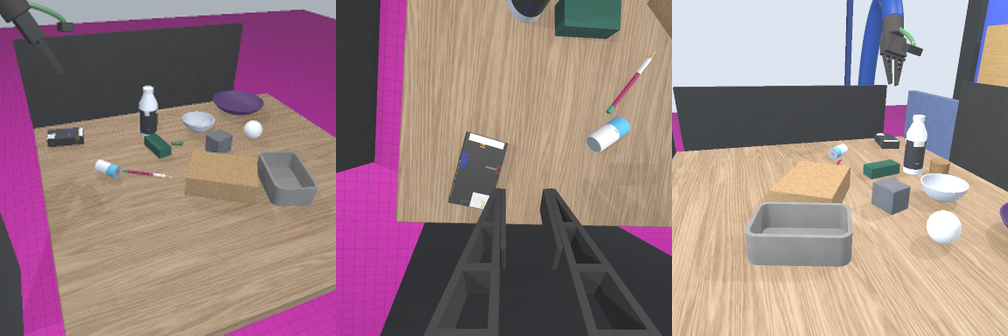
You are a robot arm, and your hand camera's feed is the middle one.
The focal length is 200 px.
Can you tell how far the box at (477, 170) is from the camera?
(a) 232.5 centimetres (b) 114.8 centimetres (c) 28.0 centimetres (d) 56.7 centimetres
(c) 28.0 centimetres
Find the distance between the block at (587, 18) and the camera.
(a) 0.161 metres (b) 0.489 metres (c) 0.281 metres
(c) 0.281 metres
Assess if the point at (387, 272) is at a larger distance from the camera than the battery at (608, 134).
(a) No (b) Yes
(b) Yes
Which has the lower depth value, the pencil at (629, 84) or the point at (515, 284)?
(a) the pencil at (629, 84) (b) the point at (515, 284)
(a) the pencil at (629, 84)
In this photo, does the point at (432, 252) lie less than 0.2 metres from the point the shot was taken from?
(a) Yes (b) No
(b) No
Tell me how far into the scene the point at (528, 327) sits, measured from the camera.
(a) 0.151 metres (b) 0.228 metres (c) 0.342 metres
(c) 0.342 metres
